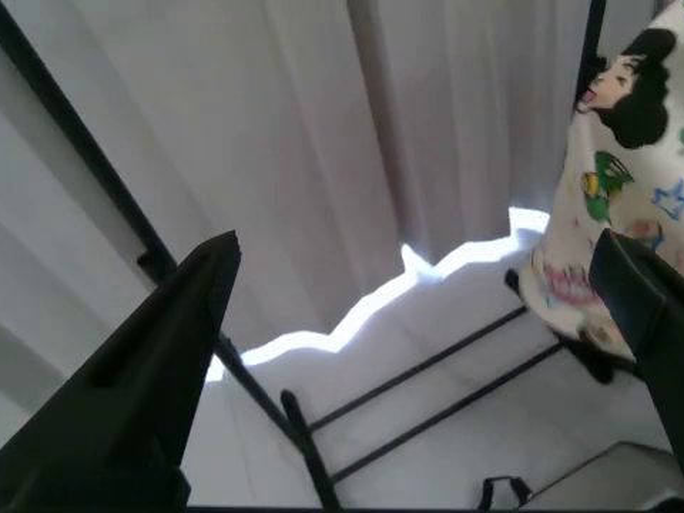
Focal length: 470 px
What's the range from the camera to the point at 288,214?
40.9in
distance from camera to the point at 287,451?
42.6in
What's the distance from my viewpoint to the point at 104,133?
33.0in
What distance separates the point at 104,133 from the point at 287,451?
30.1in
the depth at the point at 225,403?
46.7in
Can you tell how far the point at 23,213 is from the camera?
33.7in
